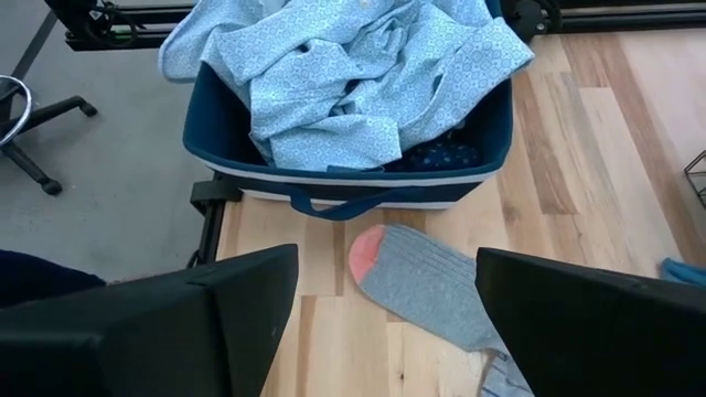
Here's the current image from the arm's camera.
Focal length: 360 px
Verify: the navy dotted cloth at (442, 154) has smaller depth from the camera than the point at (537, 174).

yes

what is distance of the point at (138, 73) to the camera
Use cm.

170.6 cm

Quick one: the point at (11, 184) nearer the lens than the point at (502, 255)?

no

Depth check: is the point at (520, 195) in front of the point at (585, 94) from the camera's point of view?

yes

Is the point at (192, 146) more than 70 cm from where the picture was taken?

no

